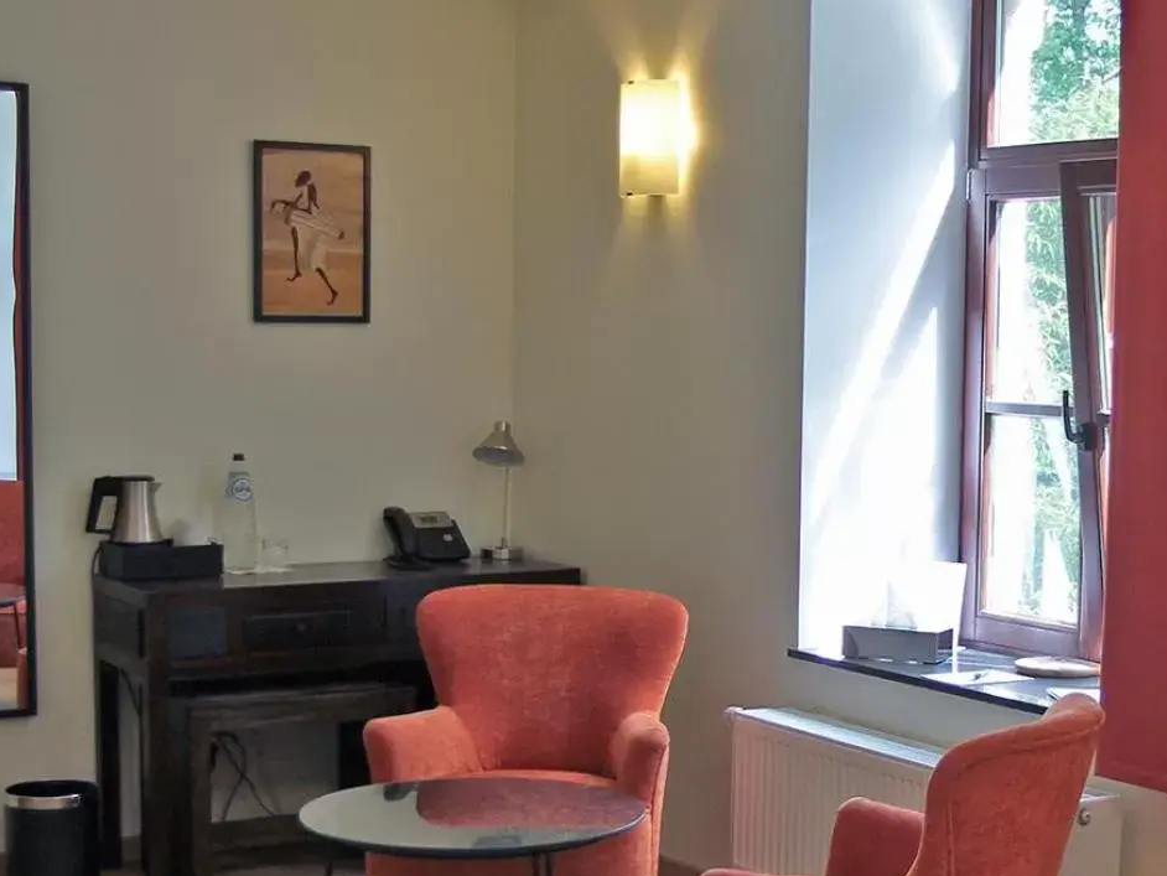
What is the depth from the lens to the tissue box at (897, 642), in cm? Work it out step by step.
Opposite edges: (842, 641), (953, 649)
True size parallel to the image plane ~ 25.7 cm
Size in the image = sqrt((953 - 842)**2 + (649 - 641)**2) = 111 px
Focal length ~ 1940 px
Distance = focal length * true size / size in the image = 1940 * 25.7 / 111 = 449.2 cm
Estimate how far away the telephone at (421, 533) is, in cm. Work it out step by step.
Opposite edges: (387, 536), (464, 536)
True size parallel to the image plane ~ 22.1 cm
Size in the image = 464 - 387 = 77 px
Distance = focal length * true size / size in the image = 1940 * 22.1 / 77 = 556.8 cm
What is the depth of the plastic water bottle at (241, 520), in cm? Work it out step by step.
Opposite edges: (234, 453), (241, 574)
True size parallel to the image plane ~ 33.6 cm
Size in the image = sqrt((241 - 234)**2 + (574 - 453)**2) = 121 px
Distance = focal length * true size / size in the image = 1940 * 33.6 / 121 = 538.7 cm
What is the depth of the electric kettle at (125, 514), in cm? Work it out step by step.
Opposite edges: (83, 528), (161, 528)
True size parallel to the image plane ~ 20.6 cm
Size in the image = 161 - 83 = 78 px
Distance = focal length * true size / size in the image = 1940 * 20.6 / 78 = 512.4 cm
